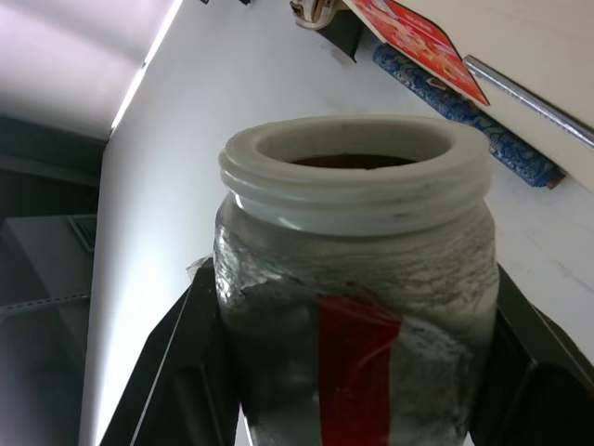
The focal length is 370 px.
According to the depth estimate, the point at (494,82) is 15 inches from the camera.
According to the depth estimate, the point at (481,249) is 2 inches from the camera.
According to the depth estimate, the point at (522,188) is 25 inches from the camera.
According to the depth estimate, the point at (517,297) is 3 inches from the camera.
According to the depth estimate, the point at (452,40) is 16 inches from the camera.
